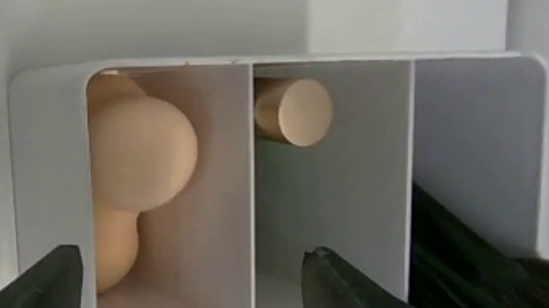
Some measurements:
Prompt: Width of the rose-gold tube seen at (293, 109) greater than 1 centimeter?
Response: Yes

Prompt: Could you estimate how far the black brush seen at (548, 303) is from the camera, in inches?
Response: Close to 8.1 inches.

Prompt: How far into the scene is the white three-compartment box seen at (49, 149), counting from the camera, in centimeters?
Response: Its depth is about 21.5 centimeters.

